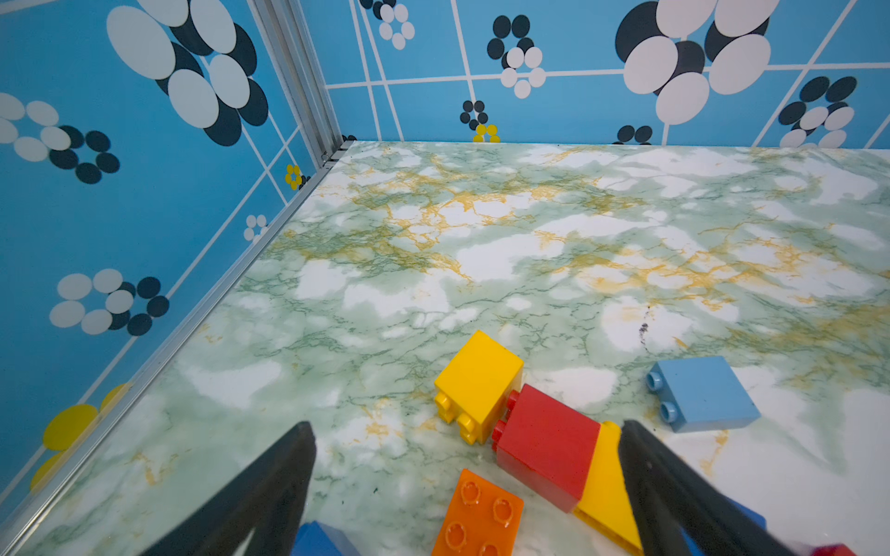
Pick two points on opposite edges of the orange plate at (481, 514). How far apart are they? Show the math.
Physical span ≈ 3.1 cm
Opposite edges: (447, 511), (515, 537)
Span in the image = sqrt((515 - 447)^2 + (537 - 511)^2) = 73 px
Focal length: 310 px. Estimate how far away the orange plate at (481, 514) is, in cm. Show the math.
Distance from the camera = focal length * physical span / span in the image = 310 * 3.1 / 73 = 13.2 cm
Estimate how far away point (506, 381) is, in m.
0.16
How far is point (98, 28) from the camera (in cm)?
22.8
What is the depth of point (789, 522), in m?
0.14
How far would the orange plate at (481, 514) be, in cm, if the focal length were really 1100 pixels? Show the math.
Distance from the camera = focal length * physical span / span in the image = 1100 * 3.1 / 73 = 46.7 cm
